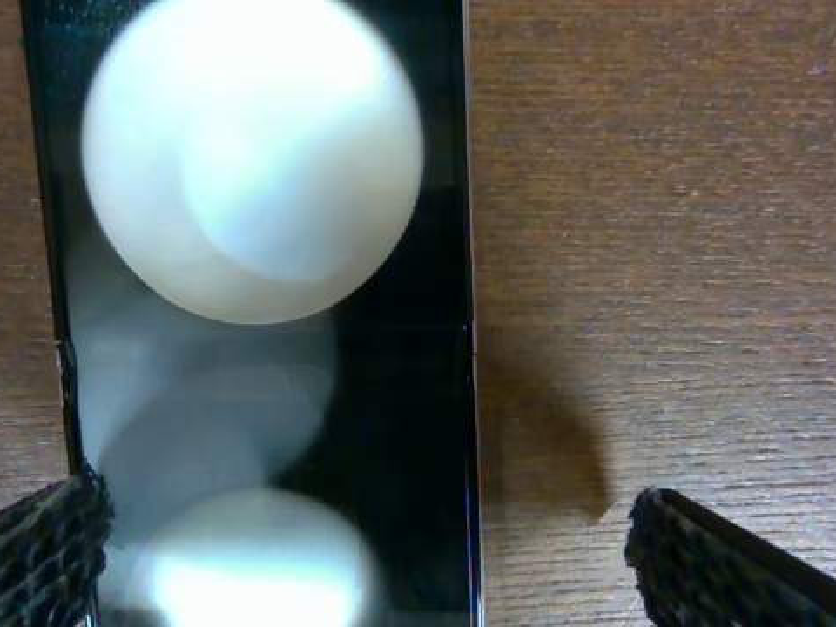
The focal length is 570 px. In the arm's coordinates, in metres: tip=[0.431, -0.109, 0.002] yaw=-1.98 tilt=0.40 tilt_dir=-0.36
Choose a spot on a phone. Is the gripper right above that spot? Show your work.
Phone: pixel (293, 425)
Going straight down, the gripper lands at: (376, 494)
Gap right in the picture ~ -0.015 m
Gap up in the picture ~ 0.013 m
Picture right, in the arm's axes = (cos(yaw), sin(yaw)) = (cos(-1.98), sin(-1.98)) = (-0.398, -0.917)
Picture up, in the arm's axes = (-sin(yaw), cos(yaw)) = (0.917, -0.398)
Move = gap right * picture right + gap up * picture up = -0.015 * (-0.398, -0.917) + 0.013 * (0.917, -0.398) = (0.018, 0.009) m
Goal = tip + move = (0.431, -0.109) + (0.018, 0.009) = (0.449, -0.100) m
Distance to move = sqrt(0.018**2 + 0.009**2) = 0.02012 m
Lined up (within 0.02 m)? 0.02012 >= 0.02, so no
